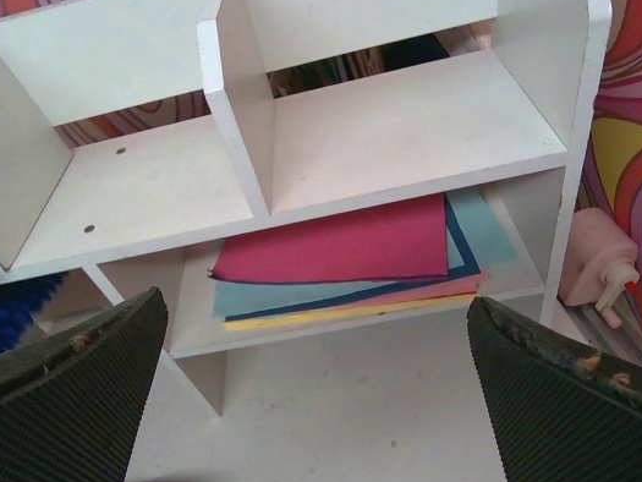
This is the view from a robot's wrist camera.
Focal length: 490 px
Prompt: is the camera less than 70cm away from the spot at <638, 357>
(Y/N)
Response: Y

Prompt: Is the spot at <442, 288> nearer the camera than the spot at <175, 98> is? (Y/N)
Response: Y

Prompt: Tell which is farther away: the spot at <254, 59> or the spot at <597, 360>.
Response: spot at <254, 59>

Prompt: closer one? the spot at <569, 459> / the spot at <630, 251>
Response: spot at <569, 459>

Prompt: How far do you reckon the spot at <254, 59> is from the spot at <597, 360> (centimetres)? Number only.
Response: 30.6

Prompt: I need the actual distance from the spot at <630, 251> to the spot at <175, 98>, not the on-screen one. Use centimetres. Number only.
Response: 61.8

